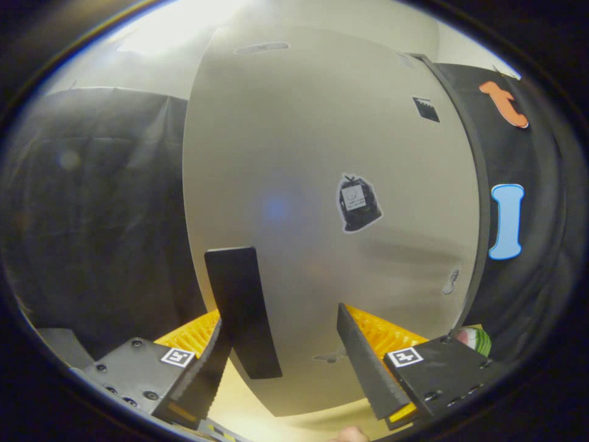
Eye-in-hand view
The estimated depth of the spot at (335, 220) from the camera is 13.6 cm.
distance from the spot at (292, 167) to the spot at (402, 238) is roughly 10.2 cm
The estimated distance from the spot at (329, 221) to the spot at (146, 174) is 87.8 cm.
